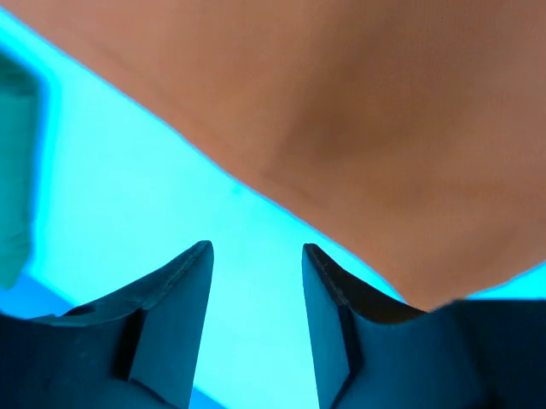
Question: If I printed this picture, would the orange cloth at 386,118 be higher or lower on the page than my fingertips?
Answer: The orange cloth at 386,118 is higher in the picture.

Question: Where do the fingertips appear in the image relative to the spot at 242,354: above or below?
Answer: The fingertips appear above the spot at 242,354 in the image.

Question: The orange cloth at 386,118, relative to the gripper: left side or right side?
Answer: Looks like right.

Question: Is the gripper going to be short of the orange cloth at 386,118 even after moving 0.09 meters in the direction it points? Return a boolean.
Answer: false

